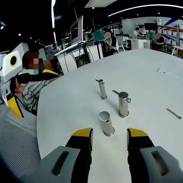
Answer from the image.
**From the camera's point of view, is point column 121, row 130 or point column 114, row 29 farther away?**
point column 114, row 29

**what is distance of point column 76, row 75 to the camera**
~18.0 inches

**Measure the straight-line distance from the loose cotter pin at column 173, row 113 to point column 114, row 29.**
~221.7 inches

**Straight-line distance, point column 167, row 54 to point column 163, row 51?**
~131.6 inches

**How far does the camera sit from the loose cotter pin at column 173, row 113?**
~4.7 inches

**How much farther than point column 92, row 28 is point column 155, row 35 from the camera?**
~26.0 inches

